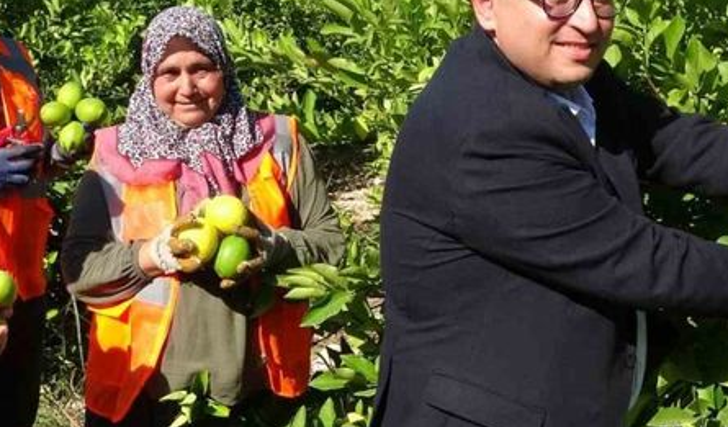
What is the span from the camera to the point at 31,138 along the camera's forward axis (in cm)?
385

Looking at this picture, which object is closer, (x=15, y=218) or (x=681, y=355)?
(x=681, y=355)

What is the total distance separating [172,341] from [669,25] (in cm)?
177

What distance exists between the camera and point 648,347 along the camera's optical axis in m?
2.11

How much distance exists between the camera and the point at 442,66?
6.73 feet

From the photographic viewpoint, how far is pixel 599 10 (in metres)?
1.87

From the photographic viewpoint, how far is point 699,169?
2026mm

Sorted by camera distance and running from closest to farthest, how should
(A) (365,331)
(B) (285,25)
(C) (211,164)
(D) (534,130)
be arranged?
(D) (534,130) → (A) (365,331) → (C) (211,164) → (B) (285,25)

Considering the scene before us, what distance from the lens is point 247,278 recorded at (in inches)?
125

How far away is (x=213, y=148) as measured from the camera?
3.33m

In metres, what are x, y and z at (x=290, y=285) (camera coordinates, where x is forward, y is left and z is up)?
(2.85, 0.17, -0.17)

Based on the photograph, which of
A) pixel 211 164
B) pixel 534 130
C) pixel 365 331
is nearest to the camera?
pixel 534 130

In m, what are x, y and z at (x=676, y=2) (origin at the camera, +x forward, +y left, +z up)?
(2.20, -0.59, 0.40)

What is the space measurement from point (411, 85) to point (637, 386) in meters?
0.89

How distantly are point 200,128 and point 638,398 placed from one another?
1722 mm

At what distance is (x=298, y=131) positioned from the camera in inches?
136

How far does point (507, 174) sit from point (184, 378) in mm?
1626

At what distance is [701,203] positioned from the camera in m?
2.32

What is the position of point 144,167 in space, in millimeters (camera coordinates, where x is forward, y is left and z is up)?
(3331, 610, 129)

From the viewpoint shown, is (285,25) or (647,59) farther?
(285,25)

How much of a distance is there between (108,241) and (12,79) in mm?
880

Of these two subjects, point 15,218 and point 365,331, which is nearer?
point 365,331

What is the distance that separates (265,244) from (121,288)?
0.47 metres
